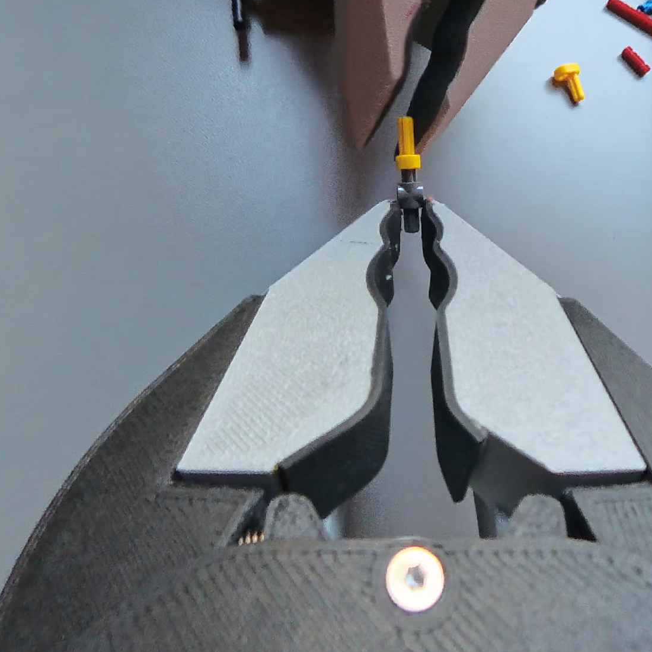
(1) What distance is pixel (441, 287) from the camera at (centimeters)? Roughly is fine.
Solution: 11 cm.
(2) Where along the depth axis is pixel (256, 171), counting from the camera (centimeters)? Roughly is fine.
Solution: 17 cm.
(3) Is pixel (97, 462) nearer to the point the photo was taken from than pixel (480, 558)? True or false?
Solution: False.
